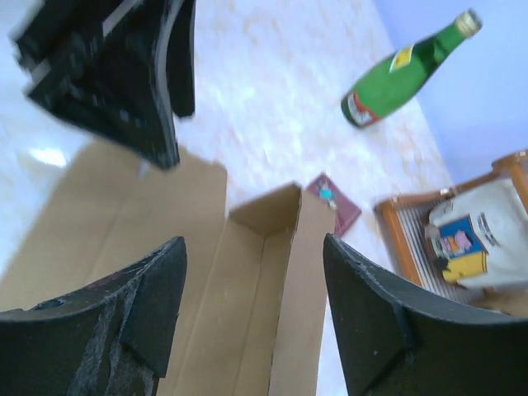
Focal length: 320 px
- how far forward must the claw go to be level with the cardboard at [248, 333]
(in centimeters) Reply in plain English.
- Along the gripper's pointing direction, the cardboard at [248, 333] lies ahead of the fingertips by 1.5 cm.
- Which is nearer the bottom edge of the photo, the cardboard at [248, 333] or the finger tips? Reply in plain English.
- The cardboard at [248, 333] is closer to the bottom edge than the finger tips.
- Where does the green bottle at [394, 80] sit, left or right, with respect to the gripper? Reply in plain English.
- Aligning the TCP with the green bottle at [394, 80] requires a shift to the right.
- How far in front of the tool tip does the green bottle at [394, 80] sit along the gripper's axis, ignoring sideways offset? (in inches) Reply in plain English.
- Measured along the approach axis, the fingertips are short of the green bottle at [394, 80] by 11.8 in.
